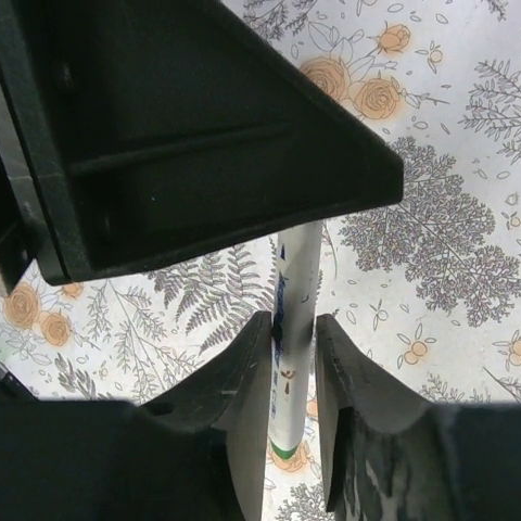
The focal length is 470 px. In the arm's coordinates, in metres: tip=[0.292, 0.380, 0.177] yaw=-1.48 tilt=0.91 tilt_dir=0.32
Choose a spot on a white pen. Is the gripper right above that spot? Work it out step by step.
White pen: pixel (296, 239)
Spot straight below the gripper: (293, 323)
Offset right in the picture ≈ 0.008 m
Offset up in the picture ≈ 0.025 m
Picture right, in the arm's axes = (cos(yaw), sin(yaw)) = (cos(-1.48), sin(-1.48)) = (0.091, -0.996)
Picture up, in the arm's axes = (-sin(yaw), cos(yaw)) = (0.996, 0.091)
Move = offset right × picture right + offset up × picture up = 0.008 × (0.091, -0.996) + 0.025 × (0.996, 0.091) = (0.026, -0.006) m
Goal = tip + move = (0.292, 0.380) + (0.026, -0.006) = (0.318, 0.374) m
Length of the move = √(0.026² + (-0.006)²) = 0.027 m
Lined up (within 0.02 m)? 0.027 ≥ 0.02, so no
